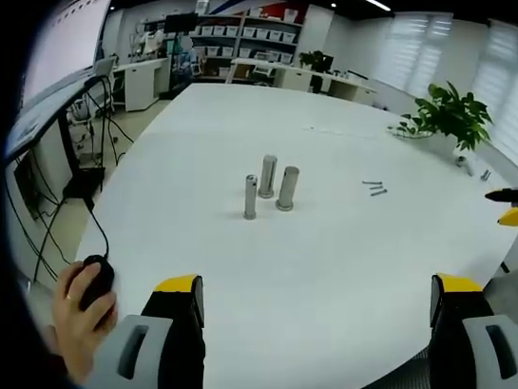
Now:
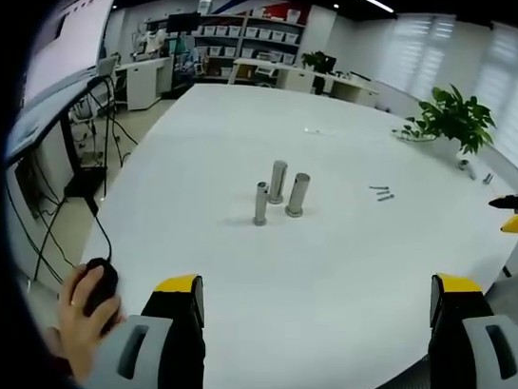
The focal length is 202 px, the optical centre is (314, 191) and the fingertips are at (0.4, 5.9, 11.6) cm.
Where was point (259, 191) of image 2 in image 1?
[248, 184]
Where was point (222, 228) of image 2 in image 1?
[214, 223]
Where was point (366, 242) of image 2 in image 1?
[358, 236]
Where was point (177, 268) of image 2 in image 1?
[173, 266]
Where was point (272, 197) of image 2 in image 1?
[262, 191]
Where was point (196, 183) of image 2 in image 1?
[189, 179]
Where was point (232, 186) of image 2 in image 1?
[225, 183]
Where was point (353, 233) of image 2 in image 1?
[344, 227]
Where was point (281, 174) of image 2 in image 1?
[271, 168]
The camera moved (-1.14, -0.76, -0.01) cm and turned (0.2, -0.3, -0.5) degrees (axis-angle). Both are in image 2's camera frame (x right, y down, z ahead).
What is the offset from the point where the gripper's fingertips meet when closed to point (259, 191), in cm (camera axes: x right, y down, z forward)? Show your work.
Same point in image 1: (248, 184)
Lens distortion: small
Without the rotation = (248, 184) rotated by (-0.2, 0.3, 0.5) degrees = (249, 184)
Disparity in x = 249 - 259 = -10 px
Pixels from centre = 249 - 314 = -65 px
Depth = (focal length * move right - pixels from centre * move ahead) / disparity = (202 * (-1.14) - (-65) * (-0.01)) / (-10) = (-230.28 - 0.65) / (-10) = -230.93 / (-10) = 23.1 cm
Right of the camera = (x - centre x) * depth / focal length = (259 - 314) * 23.1 / 202 = -6.3 cm
Down from the camera = (y - centre y) * depth / focal length = (191 - 191) * 23.1 / 202 = 0.0 cm
From the fingertips = (right, down, depth) - fingertips = (-6.3, 0.0, 23.1) - (0.4, 5.9, 11.6) = (-6.7, -5.9, 11.5) cm
Between the fingers? no
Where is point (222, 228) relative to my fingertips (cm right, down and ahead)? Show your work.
Same point in image 1: (214, 223)
Lens distortion: too large to triangulate
Depth by eye ~ 23.9 cm
Right of the camera ~ -11.9 cm
Down from the camera ~ 4.9 cm
From the fingertips = (right, down, depth) - fingertips = (-11.9, 4.9, 23.9) - (0.4, 5.9, 11.6) = (-12.3, -1.0, 12.3) cm
Between the fingers? no
